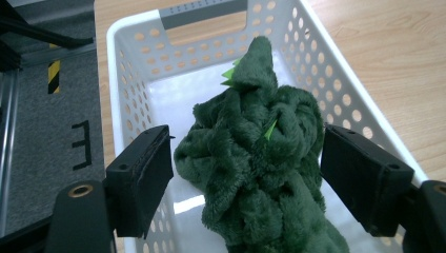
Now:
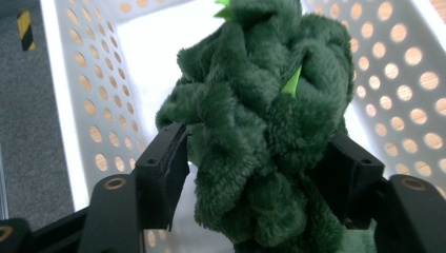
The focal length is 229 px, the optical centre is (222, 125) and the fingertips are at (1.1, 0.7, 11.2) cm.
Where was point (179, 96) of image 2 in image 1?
[193, 137]
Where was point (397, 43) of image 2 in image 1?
[347, 106]
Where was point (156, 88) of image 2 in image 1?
[173, 131]
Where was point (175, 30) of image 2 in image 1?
[190, 89]
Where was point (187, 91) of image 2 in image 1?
[200, 134]
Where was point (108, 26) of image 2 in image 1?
[142, 84]
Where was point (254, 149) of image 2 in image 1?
[242, 170]
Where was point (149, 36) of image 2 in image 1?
[171, 92]
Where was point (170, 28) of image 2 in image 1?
[187, 88]
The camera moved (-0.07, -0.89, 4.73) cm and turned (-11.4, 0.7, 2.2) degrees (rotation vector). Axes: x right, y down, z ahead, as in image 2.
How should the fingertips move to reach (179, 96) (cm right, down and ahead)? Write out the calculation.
Match in image 1: (193, 137)
Lens distortion: small, but the shift is too small to rely on once the turn is undone
Depth ≈ 11.1 cm
Right of the camera = (x - centre x) × depth / focal length = (179 - 222) × 11.1 / 229 = -2.1 cm
Down from the camera = (y - centre y) × depth / focal length = (96 - 125) × 11.1 / 229 = -1.4 cm
Offset = (right, down, depth) - fingertips = (-2.1, -1.4, 11.1) - (1.1, 0.7, 11.2) = (-3.2, -2.1, -0.1) cm
Between the fingers? no
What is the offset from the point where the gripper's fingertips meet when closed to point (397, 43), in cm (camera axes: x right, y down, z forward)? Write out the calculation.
Match in image 1: (347, 106)
Lens distortion: small
With the camera's turn undone = (347, 106) rotated by (11.4, -0.7, -2.2) degrees = (346, 54)
Parallax in x = 346 - 397 = -51 px
Pixels from centre = 346 - 222 = 124 px
Depth = (focal length × move right - pixels from centre × move ahead) / parallax = (229 × (-0.07) - 124 × 4.73) / (-51) = (-16.03 - 586.52) / (-51) = -602.55 / (-51) = 11.8 cm
Right of the camera ≈ 9.2 cm
Down from the camera ≈ -4.3 cm
Offset = (right, down, depth) - fingertips = (9.2, -4.3, 11.8) - (1.1, 0.7, 11.2) = (8.1, -5.0, 0.6) cm
Between the fingers? no
